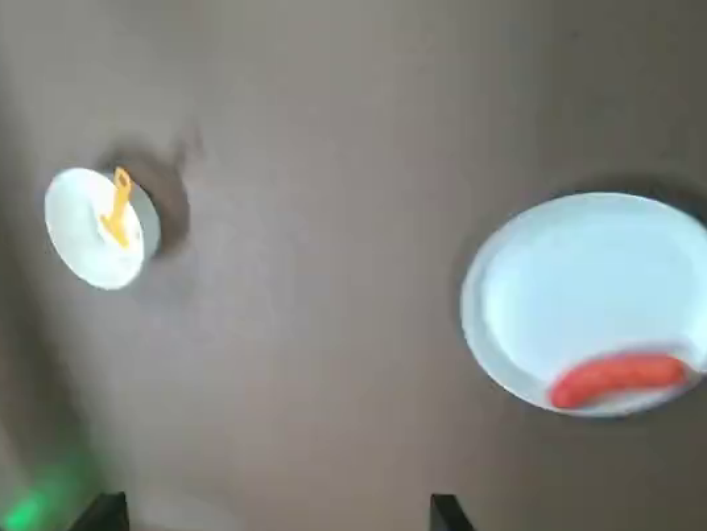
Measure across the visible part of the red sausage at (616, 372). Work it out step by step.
Physical size ≈ 2.6 cm
Endpoints: (613, 356), (620, 389)
Apparent size = √((620 - 613)² + (389 - 356)²) = 34 px
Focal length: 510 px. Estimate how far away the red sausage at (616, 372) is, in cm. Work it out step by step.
Depth = focal length × physical size / apparent size = 510 × 2.6 / 34 = 39.0 cm
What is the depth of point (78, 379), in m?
0.67
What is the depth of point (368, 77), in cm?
39.4
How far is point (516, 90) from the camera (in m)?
0.36
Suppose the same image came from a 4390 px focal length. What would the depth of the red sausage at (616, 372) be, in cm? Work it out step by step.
Depth = focal length × physical size / apparent size = 4390 × 2.6 / 34 = 335.7 cm
